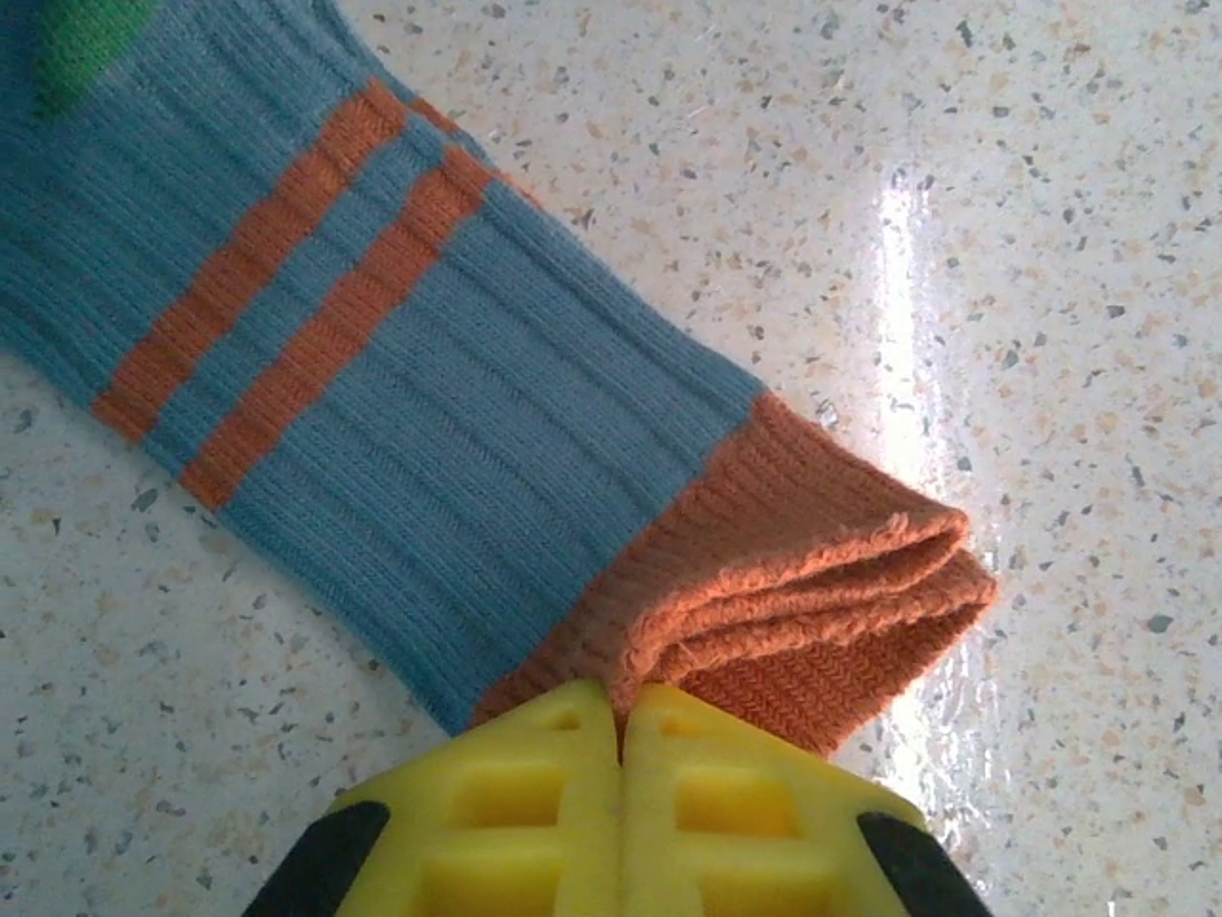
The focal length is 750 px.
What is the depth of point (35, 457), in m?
0.133
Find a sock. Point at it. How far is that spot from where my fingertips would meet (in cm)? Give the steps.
Where the fingertips would meet: at (620, 730), depth ≈ 9.3 cm
Sock: at (270, 266), depth ≈ 12.8 cm
Ahead = object depth - fingertip depth = 12.8 - 9.3 = 3.5 cm
Right of the fingertips ≈ -6.0 cm
Down from the fingertips ≈ -6.7 cm
Distance = sqrt(ahead^2 + right^2 + down^2) = sqrt(3.5^2 + (-6.0)^2 + (-6.7)^2) = 9.7 cm
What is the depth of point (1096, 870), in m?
0.138
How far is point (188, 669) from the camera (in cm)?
13.1
